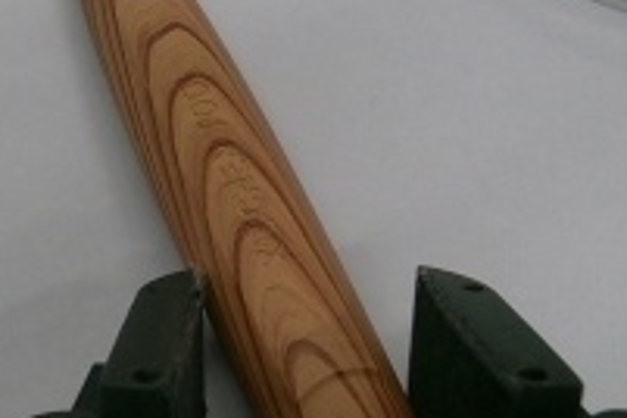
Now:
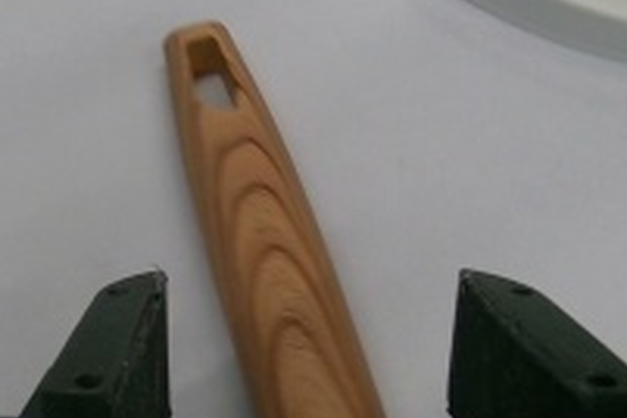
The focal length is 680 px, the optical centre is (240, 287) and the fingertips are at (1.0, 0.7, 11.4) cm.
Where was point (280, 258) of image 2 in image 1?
[231, 154]
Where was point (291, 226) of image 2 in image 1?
[239, 117]
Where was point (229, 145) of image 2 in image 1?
[154, 32]
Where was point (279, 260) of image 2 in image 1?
[229, 156]
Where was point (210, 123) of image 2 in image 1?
[129, 10]
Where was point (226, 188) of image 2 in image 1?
[156, 83]
